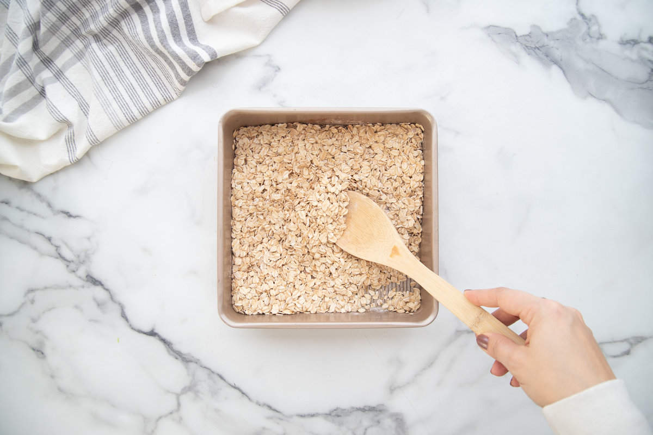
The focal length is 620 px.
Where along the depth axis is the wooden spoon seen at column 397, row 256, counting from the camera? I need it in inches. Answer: 25.8
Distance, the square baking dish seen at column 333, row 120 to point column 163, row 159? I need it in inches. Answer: 8.4
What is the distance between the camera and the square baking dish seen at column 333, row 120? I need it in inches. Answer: 26.9
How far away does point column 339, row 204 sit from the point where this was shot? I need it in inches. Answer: 26.5
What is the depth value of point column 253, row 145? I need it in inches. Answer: 27.2
